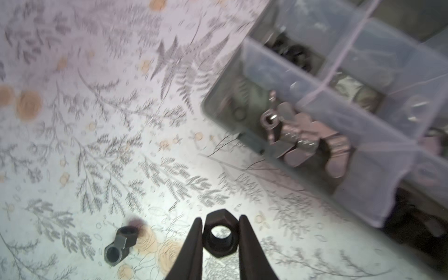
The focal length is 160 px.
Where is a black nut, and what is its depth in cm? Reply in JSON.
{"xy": [126, 235], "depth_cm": 16.0}
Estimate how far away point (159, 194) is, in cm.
18.0
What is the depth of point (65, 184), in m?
0.191
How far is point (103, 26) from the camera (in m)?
0.210
